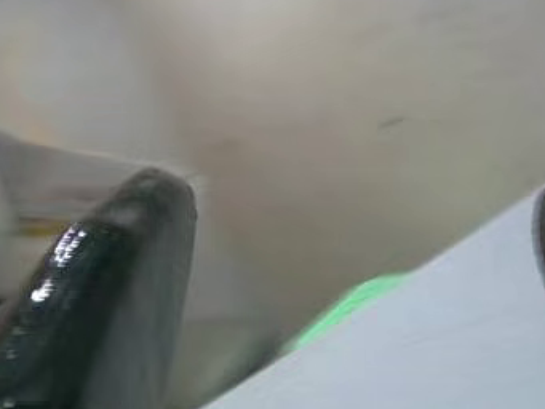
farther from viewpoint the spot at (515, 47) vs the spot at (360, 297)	the spot at (360, 297)
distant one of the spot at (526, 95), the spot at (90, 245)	the spot at (526, 95)
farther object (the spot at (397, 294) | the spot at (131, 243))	the spot at (397, 294)
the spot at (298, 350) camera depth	728mm
